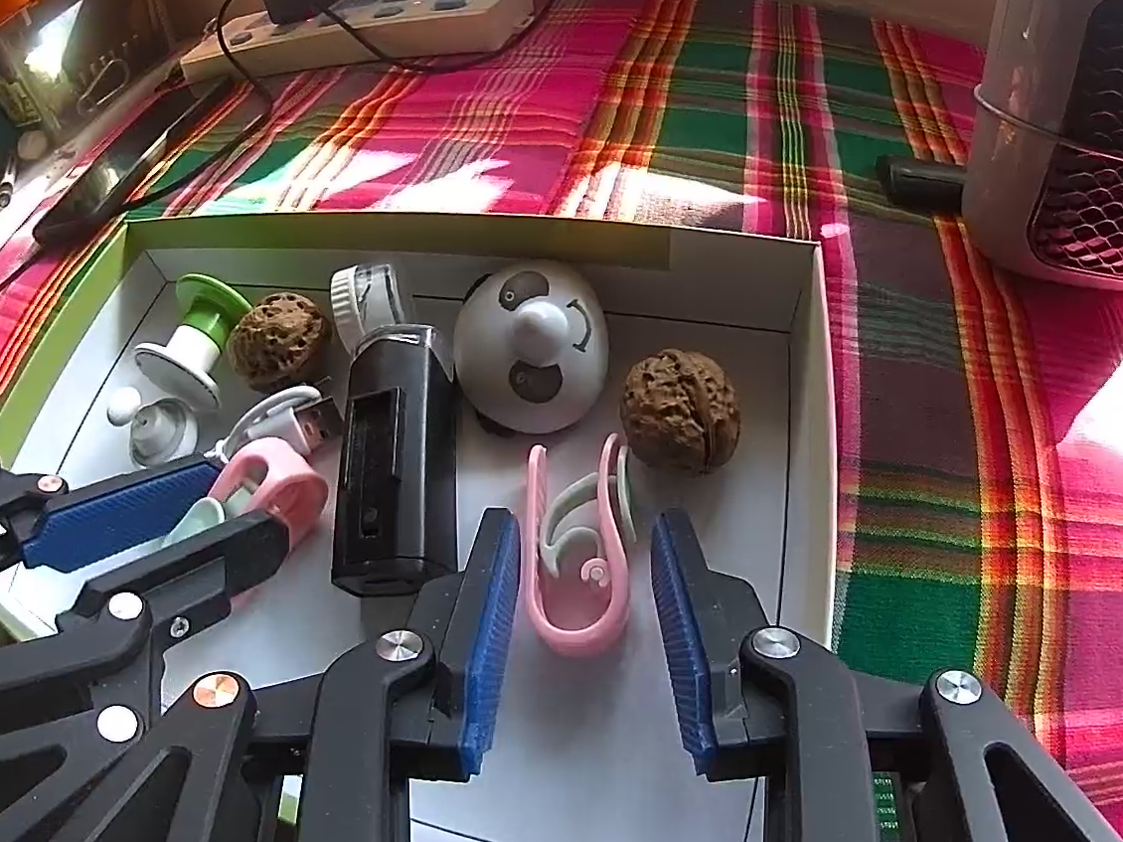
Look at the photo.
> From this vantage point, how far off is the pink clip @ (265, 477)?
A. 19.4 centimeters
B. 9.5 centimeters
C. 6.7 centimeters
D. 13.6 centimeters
D
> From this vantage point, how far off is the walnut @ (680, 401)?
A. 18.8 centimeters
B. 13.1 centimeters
B
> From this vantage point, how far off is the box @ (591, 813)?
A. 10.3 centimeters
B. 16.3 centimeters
A
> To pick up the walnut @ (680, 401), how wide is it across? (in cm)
2.7 centimeters
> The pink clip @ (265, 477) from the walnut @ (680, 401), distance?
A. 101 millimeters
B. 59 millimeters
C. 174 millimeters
A
